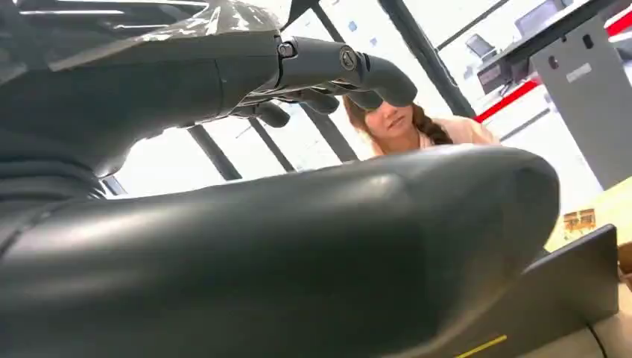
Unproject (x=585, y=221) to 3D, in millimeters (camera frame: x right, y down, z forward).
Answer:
(501, 78, 599)

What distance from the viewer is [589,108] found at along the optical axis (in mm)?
1088

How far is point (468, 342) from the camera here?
0.415 metres

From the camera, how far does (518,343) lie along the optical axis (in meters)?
0.429

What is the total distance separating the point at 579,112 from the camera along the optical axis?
1.098 meters

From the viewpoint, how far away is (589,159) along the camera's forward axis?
114.4cm

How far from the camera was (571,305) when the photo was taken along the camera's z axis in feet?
1.233

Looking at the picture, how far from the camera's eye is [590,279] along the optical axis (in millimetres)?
341

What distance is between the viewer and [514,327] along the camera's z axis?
40.1 centimetres

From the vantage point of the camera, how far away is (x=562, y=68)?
3.511 feet
